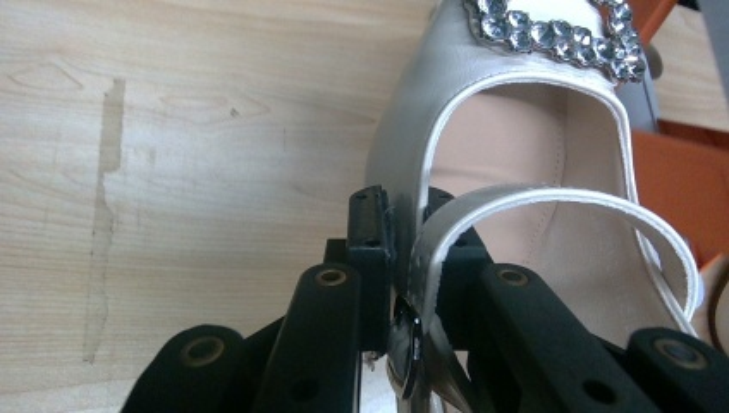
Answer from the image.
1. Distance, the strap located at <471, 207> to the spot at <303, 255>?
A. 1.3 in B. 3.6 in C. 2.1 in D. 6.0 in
D.
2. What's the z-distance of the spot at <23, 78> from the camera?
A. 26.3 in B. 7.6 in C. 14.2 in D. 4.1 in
B.
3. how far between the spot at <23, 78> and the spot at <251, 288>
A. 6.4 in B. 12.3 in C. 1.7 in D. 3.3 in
A.
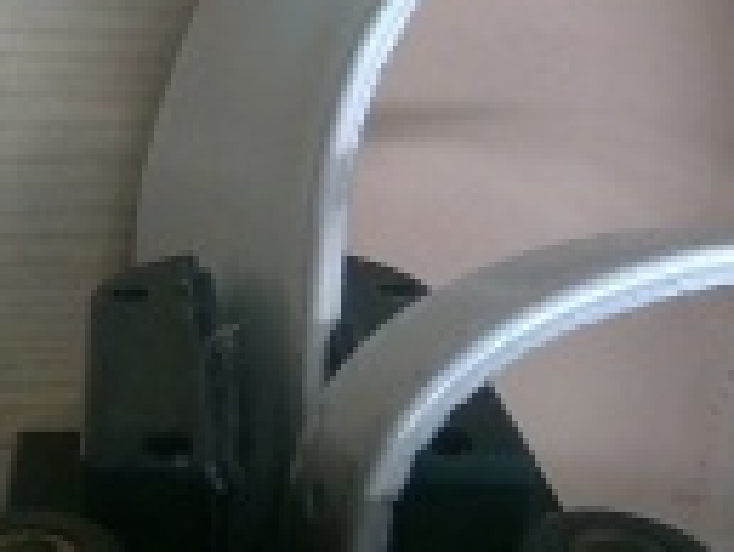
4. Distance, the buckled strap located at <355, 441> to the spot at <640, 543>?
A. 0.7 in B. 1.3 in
A.
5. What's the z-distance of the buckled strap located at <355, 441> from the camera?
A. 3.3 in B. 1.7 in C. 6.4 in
A.
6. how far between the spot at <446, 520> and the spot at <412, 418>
0.3 in
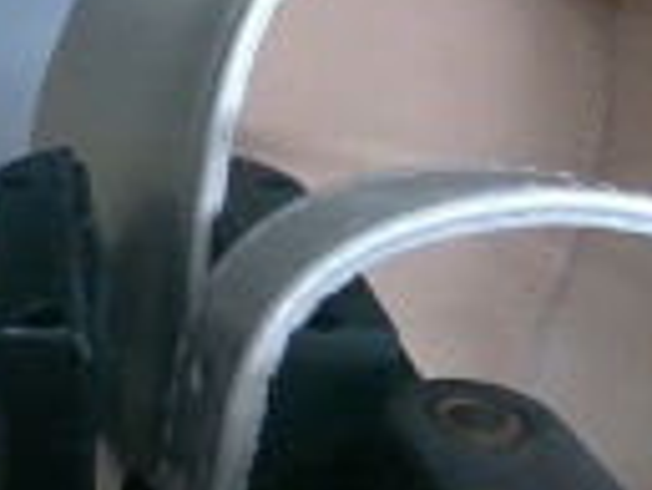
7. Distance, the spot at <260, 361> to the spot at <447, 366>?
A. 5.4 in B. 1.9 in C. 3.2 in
C.
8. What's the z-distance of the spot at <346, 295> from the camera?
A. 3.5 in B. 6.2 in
A.
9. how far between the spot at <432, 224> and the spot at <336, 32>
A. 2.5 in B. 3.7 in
A.
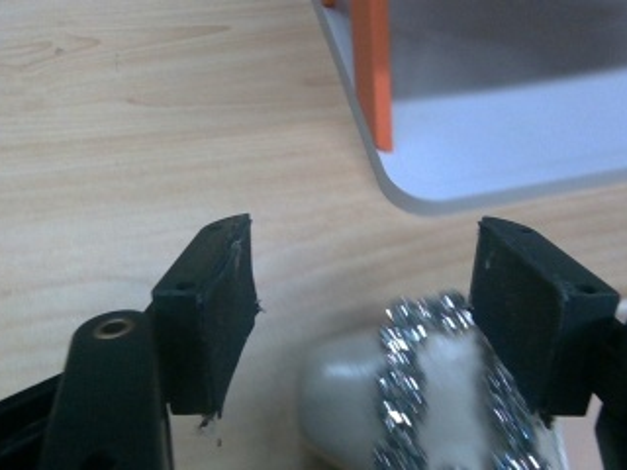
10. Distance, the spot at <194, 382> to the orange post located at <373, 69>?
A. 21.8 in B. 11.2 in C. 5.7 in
C.
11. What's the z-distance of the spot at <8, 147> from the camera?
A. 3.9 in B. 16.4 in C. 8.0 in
C.
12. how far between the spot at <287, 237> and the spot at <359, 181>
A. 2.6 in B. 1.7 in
B.
